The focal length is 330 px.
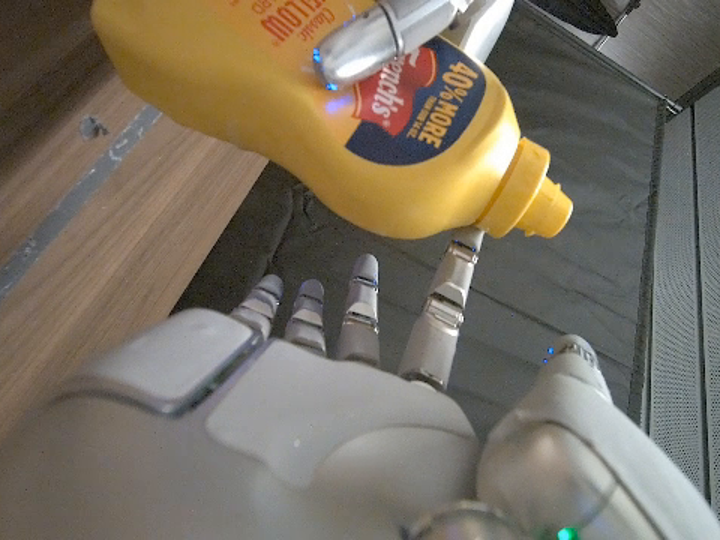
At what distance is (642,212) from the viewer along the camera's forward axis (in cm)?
75.4

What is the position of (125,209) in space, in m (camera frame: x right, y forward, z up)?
(-0.195, 0.304, 0.047)

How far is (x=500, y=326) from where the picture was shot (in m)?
0.602

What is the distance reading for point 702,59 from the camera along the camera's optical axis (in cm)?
138.2

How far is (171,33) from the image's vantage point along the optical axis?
0.473 ft

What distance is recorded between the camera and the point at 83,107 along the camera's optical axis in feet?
0.741

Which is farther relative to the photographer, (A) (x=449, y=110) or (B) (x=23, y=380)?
(B) (x=23, y=380)

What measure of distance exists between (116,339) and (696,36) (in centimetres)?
220.3

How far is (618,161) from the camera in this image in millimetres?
774

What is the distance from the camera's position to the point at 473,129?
0.457 ft

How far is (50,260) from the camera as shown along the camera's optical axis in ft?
0.833

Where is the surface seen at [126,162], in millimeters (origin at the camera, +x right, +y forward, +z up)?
(-179, 282, 77)

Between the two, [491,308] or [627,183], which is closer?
[491,308]

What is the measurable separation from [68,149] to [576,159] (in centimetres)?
88.4

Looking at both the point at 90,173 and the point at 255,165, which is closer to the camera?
the point at 90,173

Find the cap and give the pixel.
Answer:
[536, 206]

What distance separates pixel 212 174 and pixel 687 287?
164.2 cm

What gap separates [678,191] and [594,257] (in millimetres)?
1140
